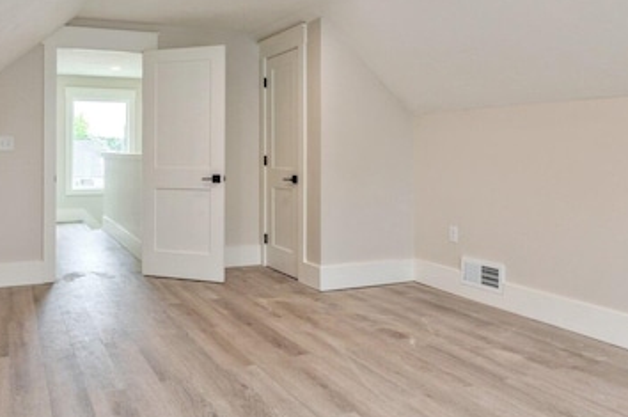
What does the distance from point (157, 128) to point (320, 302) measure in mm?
1949

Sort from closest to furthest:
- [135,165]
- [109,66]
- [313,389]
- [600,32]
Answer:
1. [313,389]
2. [600,32]
3. [135,165]
4. [109,66]

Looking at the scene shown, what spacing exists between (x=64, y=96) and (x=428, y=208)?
5.82 meters

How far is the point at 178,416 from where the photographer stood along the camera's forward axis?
2.01m

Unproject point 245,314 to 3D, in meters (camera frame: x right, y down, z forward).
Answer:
(-0.46, 0.69, 3.40)

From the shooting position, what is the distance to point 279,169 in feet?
15.4

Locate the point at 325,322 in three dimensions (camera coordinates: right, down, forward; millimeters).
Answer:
(48, 704, 3361)

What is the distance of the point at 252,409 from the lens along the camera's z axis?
2120mm

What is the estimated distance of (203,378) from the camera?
2.36 meters

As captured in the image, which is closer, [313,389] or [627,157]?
[313,389]

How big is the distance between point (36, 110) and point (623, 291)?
3.99 meters

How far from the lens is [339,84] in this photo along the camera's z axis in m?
4.17

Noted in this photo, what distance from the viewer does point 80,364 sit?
2.41 metres

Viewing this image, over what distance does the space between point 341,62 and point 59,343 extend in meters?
2.87

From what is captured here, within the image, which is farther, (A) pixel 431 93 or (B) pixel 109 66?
(B) pixel 109 66

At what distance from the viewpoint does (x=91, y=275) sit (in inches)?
166

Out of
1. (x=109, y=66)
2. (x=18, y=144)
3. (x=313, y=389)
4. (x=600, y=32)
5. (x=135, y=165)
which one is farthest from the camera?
(x=109, y=66)

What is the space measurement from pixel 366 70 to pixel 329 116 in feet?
1.65

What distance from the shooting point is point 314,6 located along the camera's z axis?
3.90 m

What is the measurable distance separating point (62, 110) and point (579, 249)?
690 centimetres

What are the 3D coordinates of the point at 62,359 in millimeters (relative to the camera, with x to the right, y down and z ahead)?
(-1249, 754, 2450)

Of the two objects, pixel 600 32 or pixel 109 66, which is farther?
pixel 109 66

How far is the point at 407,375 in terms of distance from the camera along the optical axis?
103 inches
